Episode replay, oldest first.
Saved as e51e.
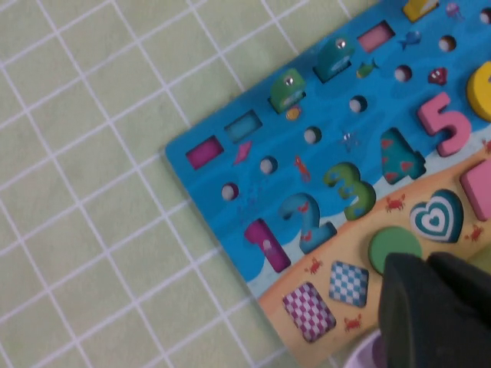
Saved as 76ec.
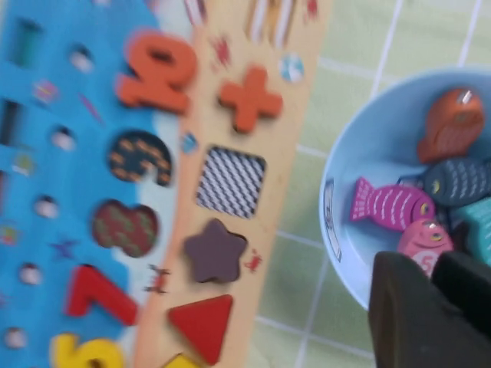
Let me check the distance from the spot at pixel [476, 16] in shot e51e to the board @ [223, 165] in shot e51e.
21.1 cm
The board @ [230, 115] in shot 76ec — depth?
27.7 cm
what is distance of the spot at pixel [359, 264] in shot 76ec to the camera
25.4 cm
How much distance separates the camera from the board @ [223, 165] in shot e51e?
32.4 cm
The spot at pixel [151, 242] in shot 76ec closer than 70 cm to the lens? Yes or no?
Yes
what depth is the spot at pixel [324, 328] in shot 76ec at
26.2 cm
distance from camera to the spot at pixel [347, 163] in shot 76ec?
24.7 cm
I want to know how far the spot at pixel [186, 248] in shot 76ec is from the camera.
26.7 cm
